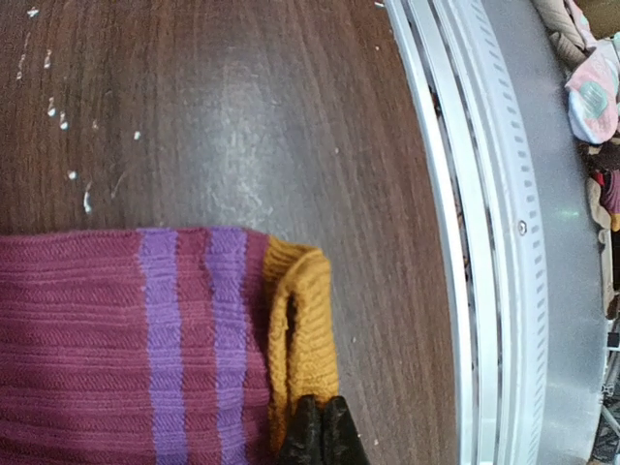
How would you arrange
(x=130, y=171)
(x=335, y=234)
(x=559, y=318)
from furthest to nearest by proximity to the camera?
(x=559, y=318)
(x=335, y=234)
(x=130, y=171)

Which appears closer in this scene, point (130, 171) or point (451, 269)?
point (130, 171)

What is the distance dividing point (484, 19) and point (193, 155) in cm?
25.6

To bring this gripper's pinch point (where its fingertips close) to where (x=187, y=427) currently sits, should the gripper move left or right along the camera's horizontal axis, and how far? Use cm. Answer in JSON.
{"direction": "left", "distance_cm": 3.5}

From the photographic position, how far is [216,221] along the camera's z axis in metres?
0.091

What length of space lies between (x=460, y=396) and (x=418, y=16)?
8.44 inches

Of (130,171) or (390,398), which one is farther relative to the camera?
(390,398)

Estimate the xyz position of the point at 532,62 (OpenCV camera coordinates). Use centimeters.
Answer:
(22.0, -18.5, 25.1)

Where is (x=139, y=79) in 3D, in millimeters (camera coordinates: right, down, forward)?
(-54, -48, 79)

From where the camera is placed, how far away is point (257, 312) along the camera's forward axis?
85mm

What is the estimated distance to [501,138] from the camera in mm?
183

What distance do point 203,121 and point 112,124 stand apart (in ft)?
0.091

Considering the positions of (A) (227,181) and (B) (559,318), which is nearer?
(A) (227,181)

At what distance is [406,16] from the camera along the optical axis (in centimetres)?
14.6

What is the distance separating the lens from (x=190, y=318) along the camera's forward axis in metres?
0.076

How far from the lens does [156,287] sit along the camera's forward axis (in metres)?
0.072

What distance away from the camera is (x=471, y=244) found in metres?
0.157

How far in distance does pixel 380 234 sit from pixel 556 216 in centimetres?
21.8

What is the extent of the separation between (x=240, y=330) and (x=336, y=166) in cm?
6.6

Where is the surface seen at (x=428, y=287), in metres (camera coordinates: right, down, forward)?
(0.049, 0.020, 0.139)

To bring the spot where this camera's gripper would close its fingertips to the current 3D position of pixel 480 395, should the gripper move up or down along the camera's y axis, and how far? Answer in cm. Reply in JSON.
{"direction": "down", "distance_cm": 3.8}

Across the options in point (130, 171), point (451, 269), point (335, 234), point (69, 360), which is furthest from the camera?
point (451, 269)

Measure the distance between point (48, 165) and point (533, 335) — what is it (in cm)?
27.9

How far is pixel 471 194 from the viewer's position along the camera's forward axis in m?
0.160

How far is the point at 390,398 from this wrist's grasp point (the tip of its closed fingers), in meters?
0.044

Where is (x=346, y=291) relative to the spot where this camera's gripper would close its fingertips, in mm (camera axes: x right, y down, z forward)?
(9, -36, 21)

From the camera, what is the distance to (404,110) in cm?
13.8
